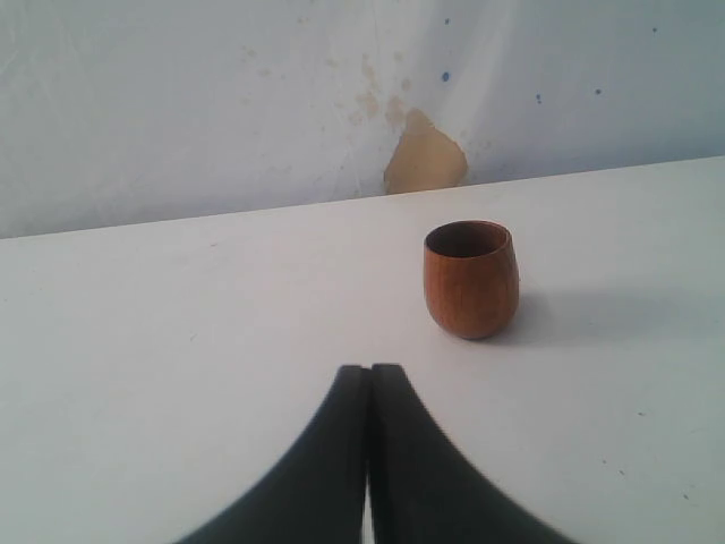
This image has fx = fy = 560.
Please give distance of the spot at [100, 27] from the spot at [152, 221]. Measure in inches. 10.0 inches.
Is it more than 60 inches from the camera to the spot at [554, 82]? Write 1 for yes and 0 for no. 0
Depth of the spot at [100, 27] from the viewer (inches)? 26.6 inches.
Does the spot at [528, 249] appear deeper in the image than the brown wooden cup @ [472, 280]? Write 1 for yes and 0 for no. 1
